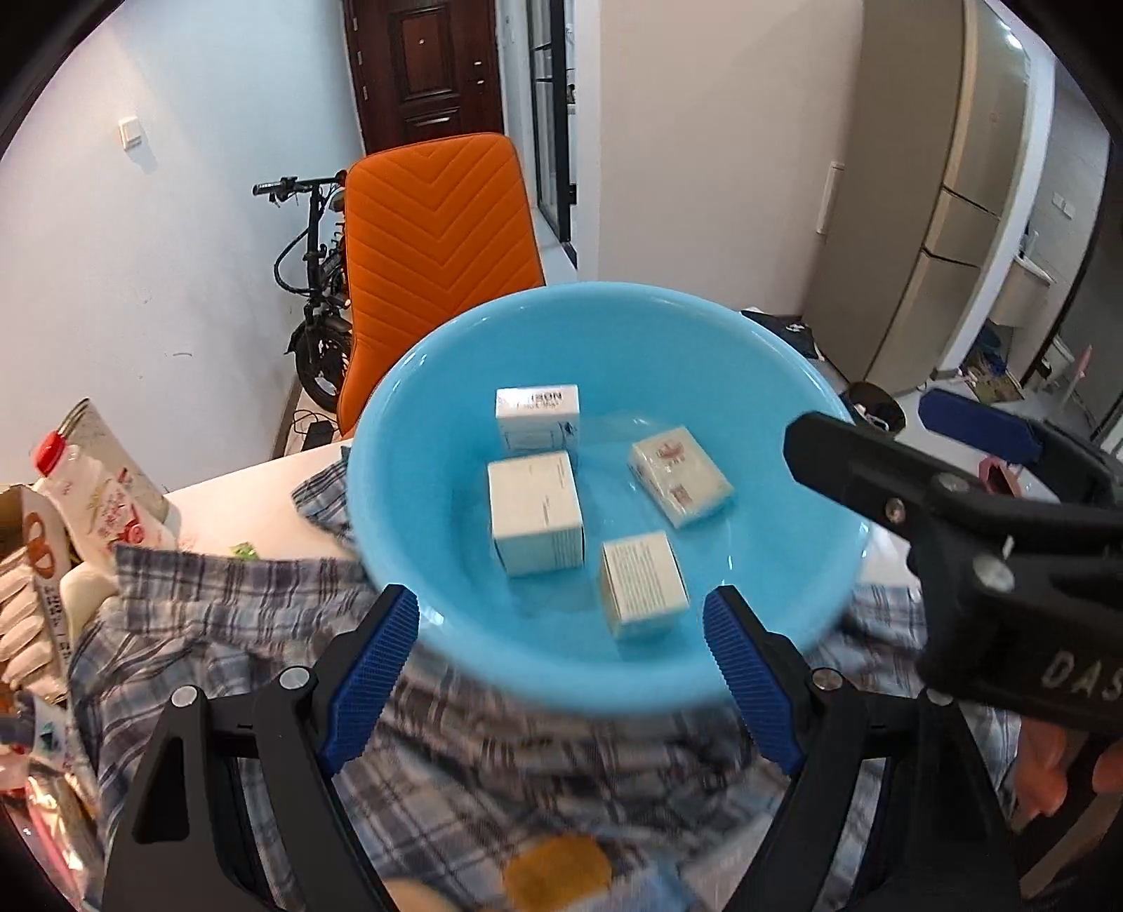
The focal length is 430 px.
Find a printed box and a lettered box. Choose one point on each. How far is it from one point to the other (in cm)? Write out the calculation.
Printed box: at (643, 586), depth: about 23.9 cm
Lettered box: at (537, 418), depth: about 28.6 cm
Offset across the image: about 11.9 cm
Depth offset = 28.6 - 23.9 = 4.7 cm
Total distance = sqrt(offset across the image^2 + depth offset^2) = sqrt(11.9^2 + 4.7^2) = 12.8 cm
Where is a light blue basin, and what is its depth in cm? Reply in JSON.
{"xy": [422, 450], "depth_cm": 26.9}
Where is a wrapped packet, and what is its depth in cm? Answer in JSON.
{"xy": [679, 475], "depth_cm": 32.2}
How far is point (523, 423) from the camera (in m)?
0.288
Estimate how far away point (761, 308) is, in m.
1.601
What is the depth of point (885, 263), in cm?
105.9
